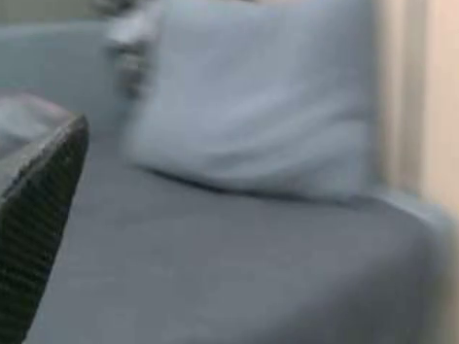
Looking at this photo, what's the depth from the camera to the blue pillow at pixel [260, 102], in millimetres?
1082mm

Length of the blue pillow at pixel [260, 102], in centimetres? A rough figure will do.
58cm

